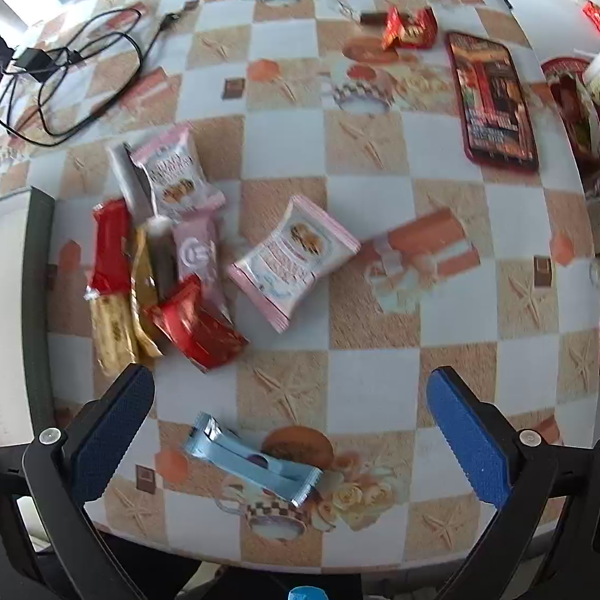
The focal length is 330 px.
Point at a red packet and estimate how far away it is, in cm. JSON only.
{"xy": [200, 327], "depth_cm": 20.0}
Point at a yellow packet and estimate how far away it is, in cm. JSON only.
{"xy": [115, 328], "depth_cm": 22.4}
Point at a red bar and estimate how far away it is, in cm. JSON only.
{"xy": [109, 245], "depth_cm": 22.5}
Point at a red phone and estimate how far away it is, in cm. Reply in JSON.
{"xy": [495, 102], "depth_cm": 22.9}
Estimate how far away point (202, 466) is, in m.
0.213
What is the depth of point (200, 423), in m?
0.213
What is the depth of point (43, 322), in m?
0.242
